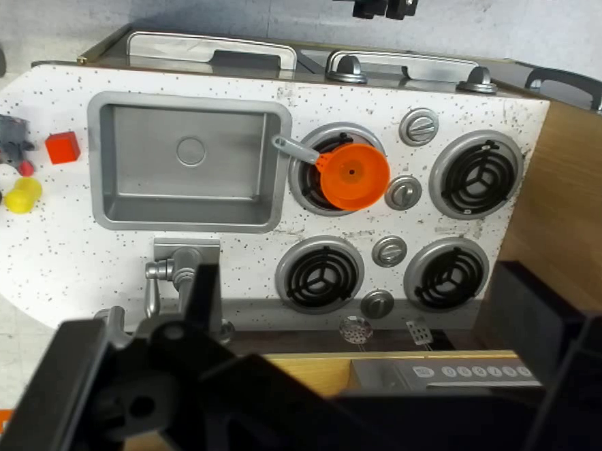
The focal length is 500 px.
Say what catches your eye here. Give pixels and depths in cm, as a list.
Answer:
- yellow toy (23,196): 58.8 cm
- sink (188,225): 67.3 cm
- bright-orange pot (355,175): 65.0 cm
- red-orange block (63,147): 56.7 cm
- mouse plush toy (13,141): 55.6 cm

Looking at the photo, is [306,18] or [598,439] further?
[306,18]

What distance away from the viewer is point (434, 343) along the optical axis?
0.779m

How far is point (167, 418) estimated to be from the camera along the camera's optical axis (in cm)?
11.3

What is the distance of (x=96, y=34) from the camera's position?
40.60 inches

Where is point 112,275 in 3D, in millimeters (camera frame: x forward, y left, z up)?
(690, 267, -70)

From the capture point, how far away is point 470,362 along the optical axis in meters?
0.591

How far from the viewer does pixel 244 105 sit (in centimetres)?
61.3

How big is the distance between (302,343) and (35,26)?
0.844 m

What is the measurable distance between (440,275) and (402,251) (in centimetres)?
7.8

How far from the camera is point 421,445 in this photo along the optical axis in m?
0.085

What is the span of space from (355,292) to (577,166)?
338mm

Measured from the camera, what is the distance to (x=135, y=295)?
71.0 centimetres

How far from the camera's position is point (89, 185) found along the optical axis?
0.618 meters

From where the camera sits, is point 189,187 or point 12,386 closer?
point 189,187

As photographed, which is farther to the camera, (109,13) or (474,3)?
(474,3)

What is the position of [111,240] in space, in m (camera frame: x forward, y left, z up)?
(0.667, 0.259, -0.020)

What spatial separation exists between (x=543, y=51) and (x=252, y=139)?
34.78 inches
